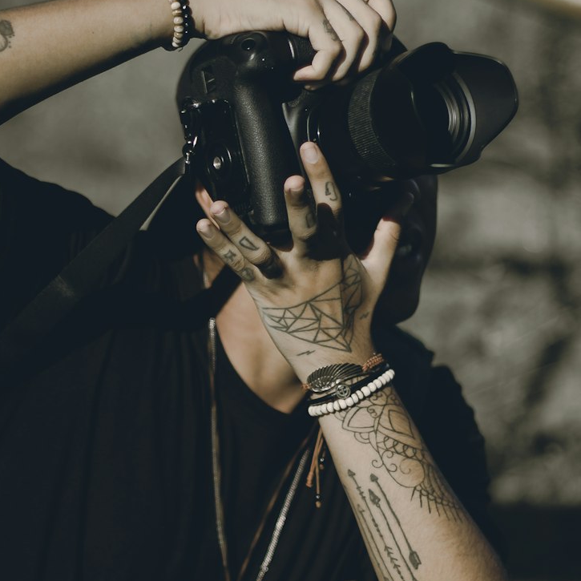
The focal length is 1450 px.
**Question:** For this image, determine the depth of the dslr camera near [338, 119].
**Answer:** 92.1 cm

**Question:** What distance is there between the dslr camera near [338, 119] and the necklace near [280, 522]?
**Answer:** 30.9 cm

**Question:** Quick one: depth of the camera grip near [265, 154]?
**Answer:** 89.9 cm

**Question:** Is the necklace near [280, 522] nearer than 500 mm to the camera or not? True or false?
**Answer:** False

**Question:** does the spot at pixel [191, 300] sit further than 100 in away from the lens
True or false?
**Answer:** False

